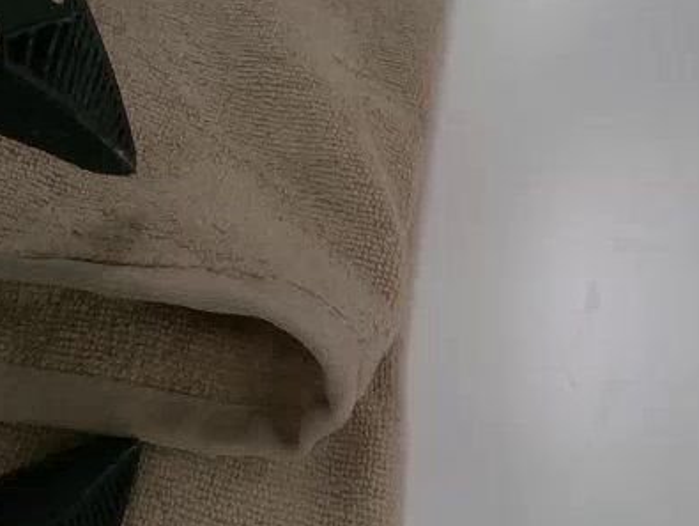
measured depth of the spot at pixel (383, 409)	21.4 centimetres
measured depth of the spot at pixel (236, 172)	23.5 centimetres
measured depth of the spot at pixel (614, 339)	28.4 centimetres
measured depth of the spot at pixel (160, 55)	24.0 centimetres
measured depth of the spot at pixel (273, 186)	23.6 centimetres
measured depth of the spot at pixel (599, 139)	34.4 centimetres
